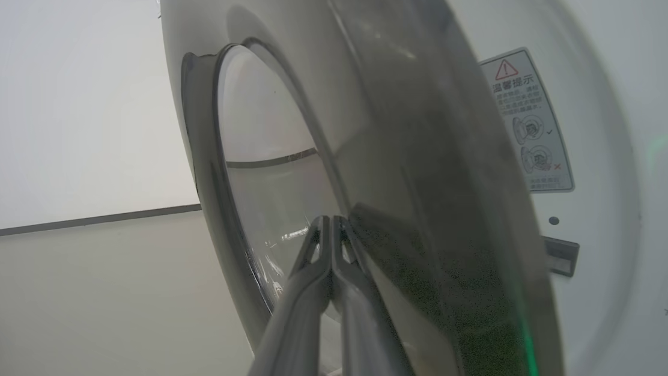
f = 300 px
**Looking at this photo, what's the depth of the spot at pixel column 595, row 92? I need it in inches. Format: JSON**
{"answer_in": 5.9}

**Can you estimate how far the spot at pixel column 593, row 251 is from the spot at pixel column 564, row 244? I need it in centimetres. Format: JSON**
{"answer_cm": 1.4}

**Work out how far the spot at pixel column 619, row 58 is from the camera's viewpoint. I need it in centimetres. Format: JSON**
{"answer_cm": 13.7}

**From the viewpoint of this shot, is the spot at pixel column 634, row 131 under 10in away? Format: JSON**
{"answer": true}

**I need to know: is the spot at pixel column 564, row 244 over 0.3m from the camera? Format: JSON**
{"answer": false}

